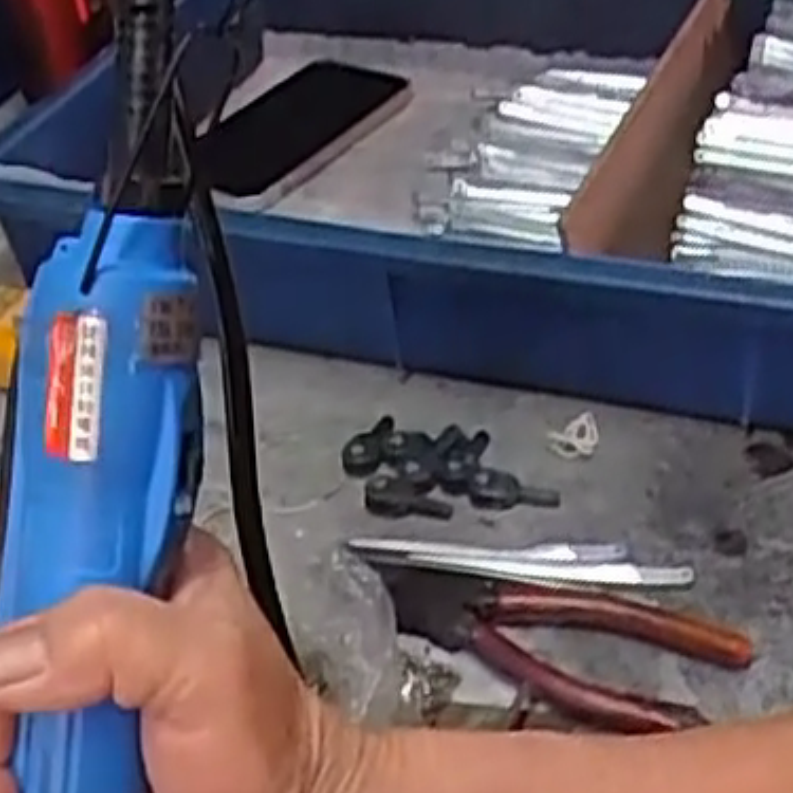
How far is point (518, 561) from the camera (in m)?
0.52
